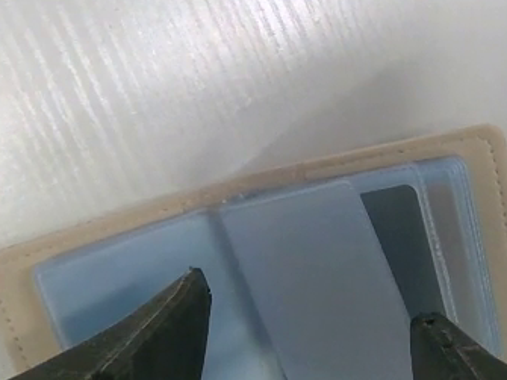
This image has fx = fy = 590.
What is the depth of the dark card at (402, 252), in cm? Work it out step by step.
Physical span ≈ 1.2 cm
Endpoints: (385, 257), (429, 246)
Apparent span = √((429 - 385)² + (257 - 246)²) = 45 px
Depth = focal length · physical span / apparent span = 590 · 1.2 / 45 = 15.7 cm
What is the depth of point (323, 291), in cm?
17.0
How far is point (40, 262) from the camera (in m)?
0.166
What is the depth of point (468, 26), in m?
0.212
